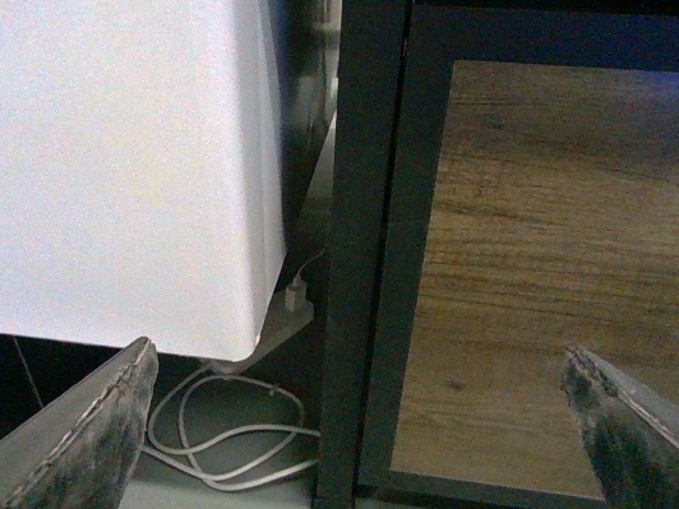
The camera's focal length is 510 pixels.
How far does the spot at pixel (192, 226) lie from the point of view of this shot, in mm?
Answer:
299
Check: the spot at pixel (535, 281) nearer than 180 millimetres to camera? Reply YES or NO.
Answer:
NO.
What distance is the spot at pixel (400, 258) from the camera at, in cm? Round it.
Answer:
38
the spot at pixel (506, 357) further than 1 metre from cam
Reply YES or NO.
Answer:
NO.
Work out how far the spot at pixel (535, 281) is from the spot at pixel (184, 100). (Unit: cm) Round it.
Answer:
28
